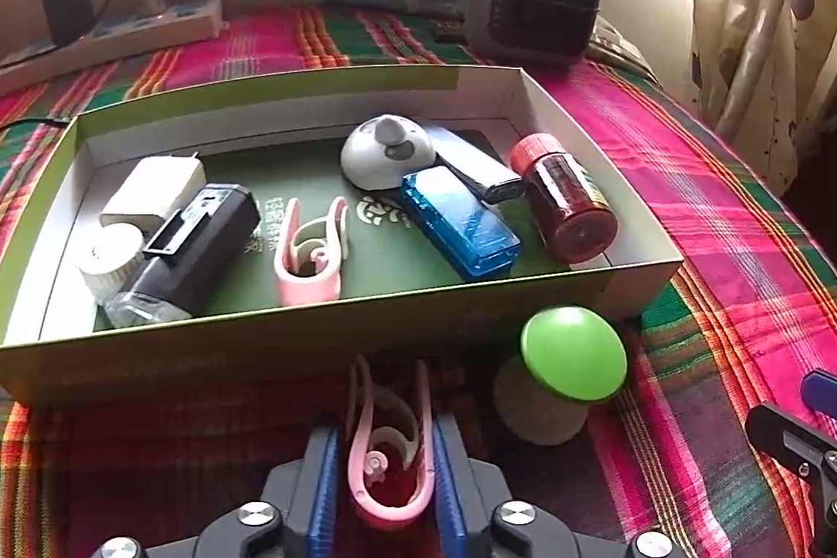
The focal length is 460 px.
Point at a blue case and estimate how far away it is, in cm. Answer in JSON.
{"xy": [468, 233], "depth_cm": 16.0}
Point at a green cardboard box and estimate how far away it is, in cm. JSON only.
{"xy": [268, 134], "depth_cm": 21.4}
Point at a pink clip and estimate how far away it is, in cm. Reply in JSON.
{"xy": [313, 250], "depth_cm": 15.3}
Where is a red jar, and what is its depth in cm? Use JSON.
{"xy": [574, 216], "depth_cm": 15.6}
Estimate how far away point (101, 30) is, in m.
0.310
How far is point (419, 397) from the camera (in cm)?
12.8
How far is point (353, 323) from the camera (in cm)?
11.9
